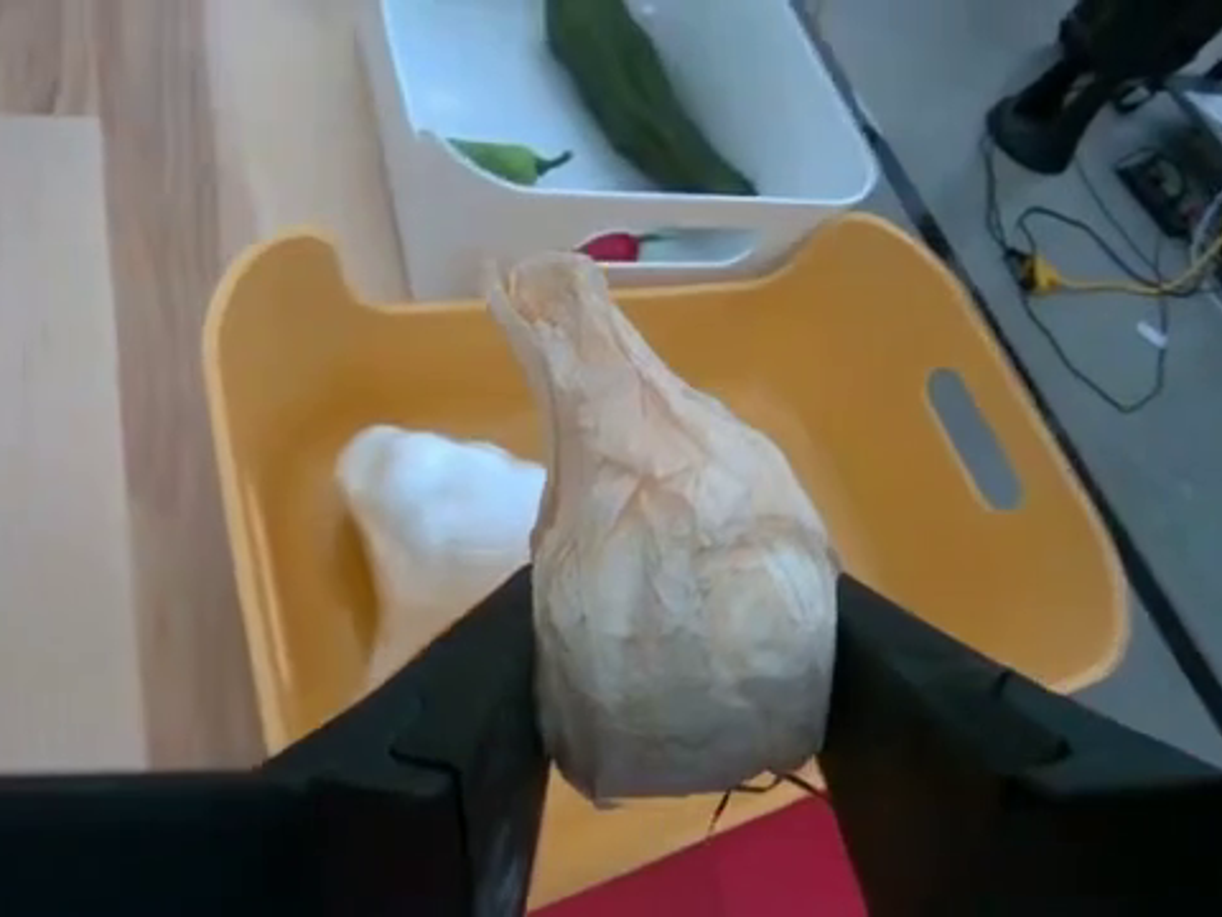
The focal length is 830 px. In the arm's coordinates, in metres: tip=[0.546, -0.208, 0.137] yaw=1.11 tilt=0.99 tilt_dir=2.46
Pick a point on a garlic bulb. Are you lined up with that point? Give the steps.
Garlic bulb: pixel (670, 599)
Where the gripper would land if lowered straight down: (679, 603)
Error right in the image ≈ -0.011 m
Error up in the image ≈ -0.011 m
Image right, in the arm's axes = (cos(yaw), sin(yaw)) = (cos(1.11), sin(1.11)) = (0.445, 0.896)
Image up, in the arm's axes = (-sin(yaw), cos(yaw)) = (-0.896, 0.445)
Move = error right × image right + error up × image up = -0.011 × (0.445, 0.896) + (-0.011) × (-0.896, 0.445) = (0.005, -0.015) m
New position = tip + move = (0.546, -0.208) + (0.005, -0.015) = (0.551, -0.223) m
Length of the move = √(0.005² + (-0.015)²) = 0.016 m
Lined up (within 0.02 m)? 0.016 < 0.02, so yes
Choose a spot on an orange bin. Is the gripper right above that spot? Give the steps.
Orange bin: pixel (971, 551)
Where the gripper would land if lowered straight down: (679, 603)
Error right in the image ≈ 0.130 m
Error up in the image ≈ 0.068 m
Image right, in the arm's axes = (cos(yaw), sin(yaw)) = (cos(1.11), sin(1.11)) = (0.445, 0.896)
Image up, in the arm's axes = (-sin(yaw), cos(yaw)) = (-0.896, 0.445)
Move = error right × image right + error up × image up = 0.130 × (0.445, 0.896) + 0.068 × (-0.896, 0.445) = (-0.003, 0.147) m
New position = tip + move = (0.546, -0.208) + (-0.003, 0.147) = (0.543, -0.061) m
Length of the move = √((-0.003)² + 0.147²) = 0.147 m
Lined up (within 0.02 m)? 0.147 ≥ 0.02, so no
